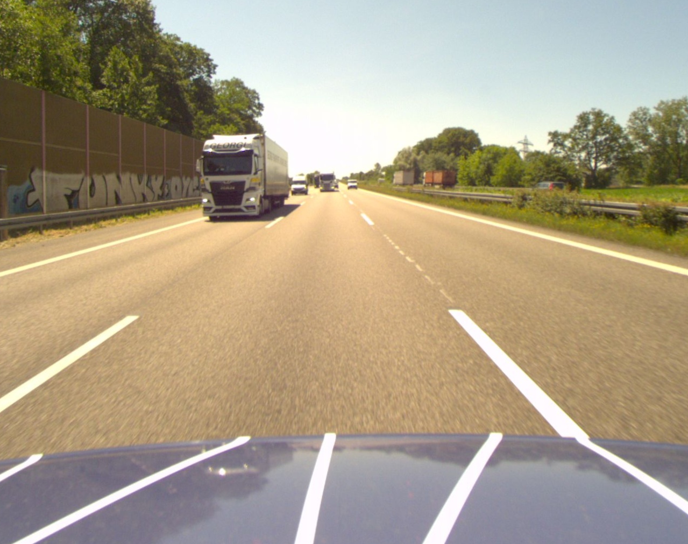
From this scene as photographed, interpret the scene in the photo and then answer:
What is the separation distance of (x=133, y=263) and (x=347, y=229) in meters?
7.68

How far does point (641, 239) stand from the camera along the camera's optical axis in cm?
1119

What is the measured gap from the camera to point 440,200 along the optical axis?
32069 millimetres

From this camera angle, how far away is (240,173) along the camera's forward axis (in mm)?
21055

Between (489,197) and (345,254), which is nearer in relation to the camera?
(345,254)

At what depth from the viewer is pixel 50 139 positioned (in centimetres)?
2143

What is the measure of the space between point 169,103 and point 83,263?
190ft

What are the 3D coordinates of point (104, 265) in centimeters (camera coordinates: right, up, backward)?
(-522, 19, -1063)

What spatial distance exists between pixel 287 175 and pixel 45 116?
16775 millimetres

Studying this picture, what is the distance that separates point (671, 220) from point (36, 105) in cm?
2349

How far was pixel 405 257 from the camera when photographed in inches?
413

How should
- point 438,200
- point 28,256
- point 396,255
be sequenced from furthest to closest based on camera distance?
point 438,200, point 28,256, point 396,255

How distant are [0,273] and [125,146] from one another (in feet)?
72.1

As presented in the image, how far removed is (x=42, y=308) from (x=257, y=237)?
28.0 ft

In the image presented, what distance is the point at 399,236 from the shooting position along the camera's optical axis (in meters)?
14.2

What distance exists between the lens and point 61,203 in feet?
74.6

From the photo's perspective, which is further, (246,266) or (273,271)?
(246,266)

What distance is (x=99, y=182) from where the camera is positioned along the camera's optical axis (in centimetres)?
2638

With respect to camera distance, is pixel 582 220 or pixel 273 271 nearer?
pixel 273 271

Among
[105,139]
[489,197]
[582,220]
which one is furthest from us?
[105,139]

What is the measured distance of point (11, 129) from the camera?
1870 centimetres

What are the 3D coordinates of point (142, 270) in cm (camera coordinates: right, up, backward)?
(-405, 7, -983)

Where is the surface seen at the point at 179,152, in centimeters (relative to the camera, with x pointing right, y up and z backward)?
(-1382, 1011, -3974)
